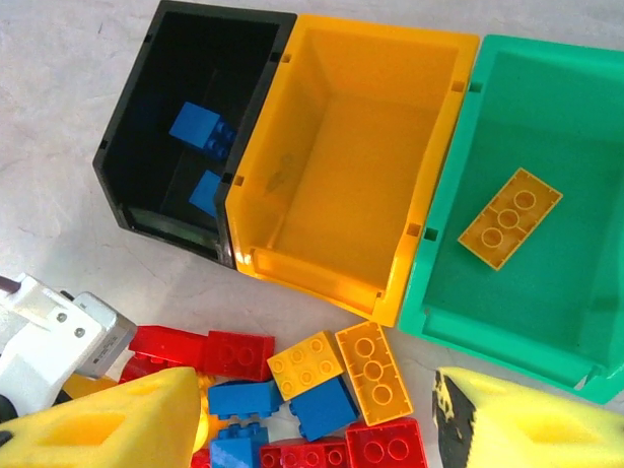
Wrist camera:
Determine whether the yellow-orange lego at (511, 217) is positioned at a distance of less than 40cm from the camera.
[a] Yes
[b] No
[a]

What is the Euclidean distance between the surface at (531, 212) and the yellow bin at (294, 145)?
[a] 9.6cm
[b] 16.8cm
[b]

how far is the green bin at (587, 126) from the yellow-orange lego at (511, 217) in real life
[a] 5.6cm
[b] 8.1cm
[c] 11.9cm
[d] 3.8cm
[b]

